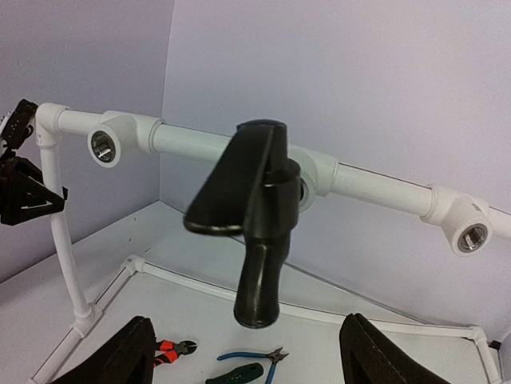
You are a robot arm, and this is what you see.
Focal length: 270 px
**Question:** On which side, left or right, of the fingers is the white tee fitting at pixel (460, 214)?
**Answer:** right

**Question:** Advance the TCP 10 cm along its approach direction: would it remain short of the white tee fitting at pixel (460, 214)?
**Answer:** no

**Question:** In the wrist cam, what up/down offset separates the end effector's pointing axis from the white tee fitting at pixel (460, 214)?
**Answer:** 0.3 cm up

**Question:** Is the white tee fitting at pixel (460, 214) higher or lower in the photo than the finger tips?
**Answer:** higher

